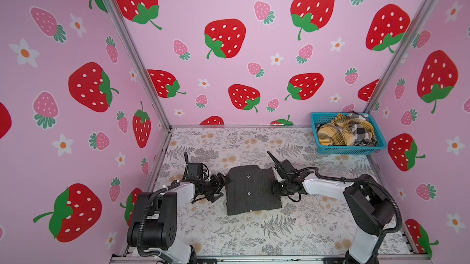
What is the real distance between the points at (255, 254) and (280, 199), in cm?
25.3
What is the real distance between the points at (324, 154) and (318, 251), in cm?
49.9
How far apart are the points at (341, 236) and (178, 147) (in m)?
0.921
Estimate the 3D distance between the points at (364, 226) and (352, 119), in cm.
74.7
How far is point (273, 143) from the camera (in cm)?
115.5
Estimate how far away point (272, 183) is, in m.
0.860
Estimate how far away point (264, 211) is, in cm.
90.2
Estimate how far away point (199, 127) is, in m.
1.241
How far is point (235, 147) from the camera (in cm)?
113.2
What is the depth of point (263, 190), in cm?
94.1
